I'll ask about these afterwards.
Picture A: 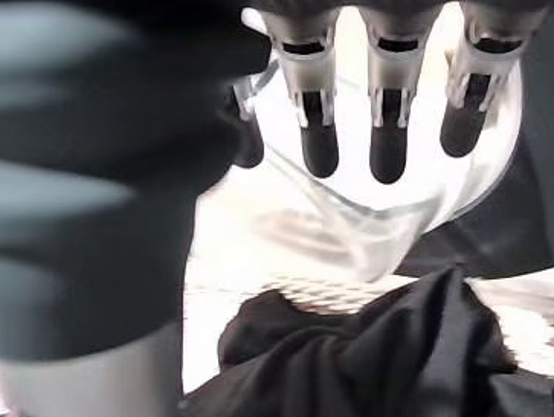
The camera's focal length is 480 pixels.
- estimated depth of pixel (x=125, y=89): 5.2 cm
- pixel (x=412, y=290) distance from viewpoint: 19.6 cm
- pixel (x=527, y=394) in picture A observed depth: 17.0 cm
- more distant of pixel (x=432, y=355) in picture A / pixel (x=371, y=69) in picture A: pixel (x=432, y=355) in picture A
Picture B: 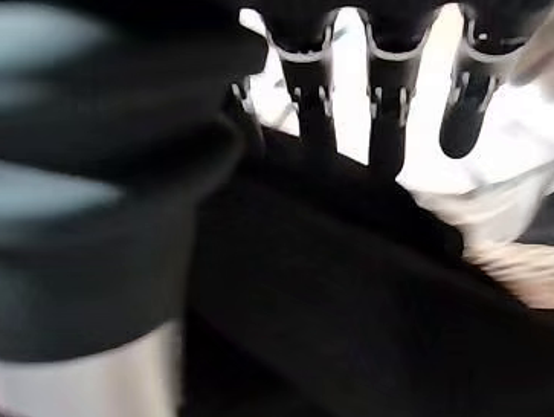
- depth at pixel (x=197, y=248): 14.8 cm
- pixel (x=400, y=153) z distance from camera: 15.8 cm
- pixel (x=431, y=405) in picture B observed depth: 17.1 cm
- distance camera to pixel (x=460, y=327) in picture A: 17.9 cm
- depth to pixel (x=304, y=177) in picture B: 15.4 cm
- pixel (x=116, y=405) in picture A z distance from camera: 6.8 cm
